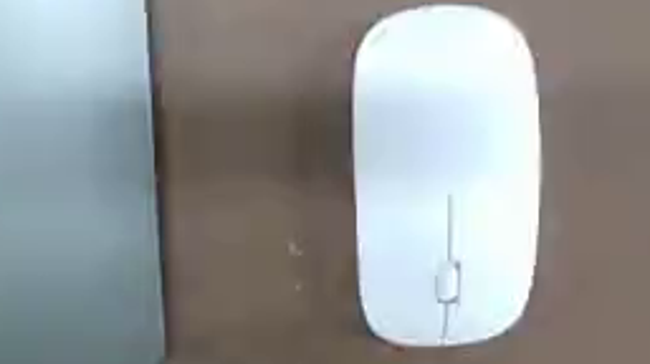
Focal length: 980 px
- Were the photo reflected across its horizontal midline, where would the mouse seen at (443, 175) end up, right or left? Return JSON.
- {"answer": "right"}
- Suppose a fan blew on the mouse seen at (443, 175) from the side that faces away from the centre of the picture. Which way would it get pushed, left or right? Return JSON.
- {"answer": "left"}
